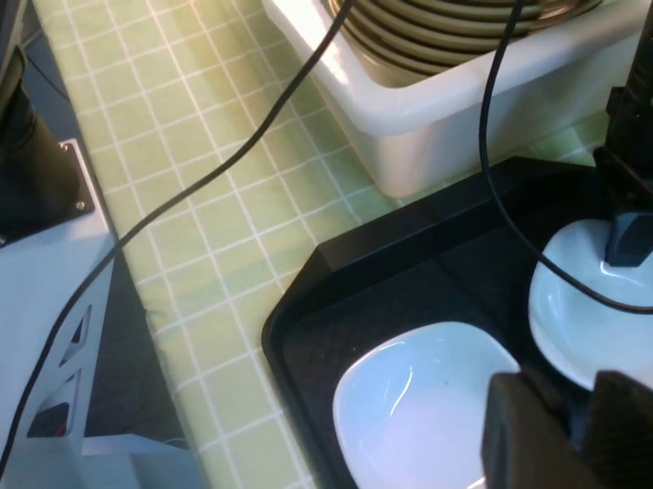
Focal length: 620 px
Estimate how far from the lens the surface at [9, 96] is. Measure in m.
0.391m
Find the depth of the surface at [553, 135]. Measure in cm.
49.1cm
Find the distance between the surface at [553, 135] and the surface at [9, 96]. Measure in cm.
39.1cm
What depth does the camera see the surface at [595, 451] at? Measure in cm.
10.6cm
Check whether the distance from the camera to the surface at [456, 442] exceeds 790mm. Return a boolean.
False
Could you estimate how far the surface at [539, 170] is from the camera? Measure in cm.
45.3cm
